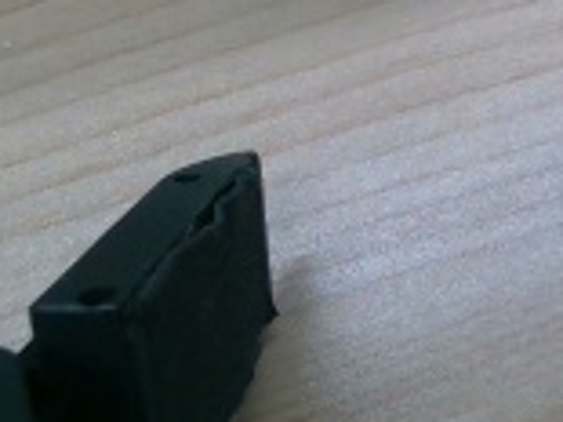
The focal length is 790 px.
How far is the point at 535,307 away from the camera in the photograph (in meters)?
0.101

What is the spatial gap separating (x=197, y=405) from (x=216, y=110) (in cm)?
5.8

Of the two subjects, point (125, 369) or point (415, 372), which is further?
point (415, 372)

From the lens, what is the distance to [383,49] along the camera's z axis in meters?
0.124

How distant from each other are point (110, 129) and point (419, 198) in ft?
0.159

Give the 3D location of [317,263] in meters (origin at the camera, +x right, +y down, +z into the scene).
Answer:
(0.005, 0.007, 0.111)

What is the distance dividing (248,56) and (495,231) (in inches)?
1.93

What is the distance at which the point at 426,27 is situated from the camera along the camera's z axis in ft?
0.408

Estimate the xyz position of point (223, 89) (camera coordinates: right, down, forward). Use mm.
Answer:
(-8, -19, 127)

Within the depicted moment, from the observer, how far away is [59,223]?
0.122 metres

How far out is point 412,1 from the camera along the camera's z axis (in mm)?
127

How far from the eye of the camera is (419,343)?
0.103 metres

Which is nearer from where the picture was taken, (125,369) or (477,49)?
(125,369)

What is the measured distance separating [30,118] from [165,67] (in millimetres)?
21

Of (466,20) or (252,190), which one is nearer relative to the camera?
(252,190)

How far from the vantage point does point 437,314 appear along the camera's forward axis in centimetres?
10.4

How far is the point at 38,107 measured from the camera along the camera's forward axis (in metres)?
0.132

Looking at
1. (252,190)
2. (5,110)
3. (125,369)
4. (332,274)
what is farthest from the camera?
(5,110)

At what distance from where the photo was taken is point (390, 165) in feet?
0.377

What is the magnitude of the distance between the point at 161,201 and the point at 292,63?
0.051 m

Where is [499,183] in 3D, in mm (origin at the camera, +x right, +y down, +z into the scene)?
(31, -4, 110)

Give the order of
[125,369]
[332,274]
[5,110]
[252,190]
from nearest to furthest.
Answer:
[125,369], [252,190], [332,274], [5,110]
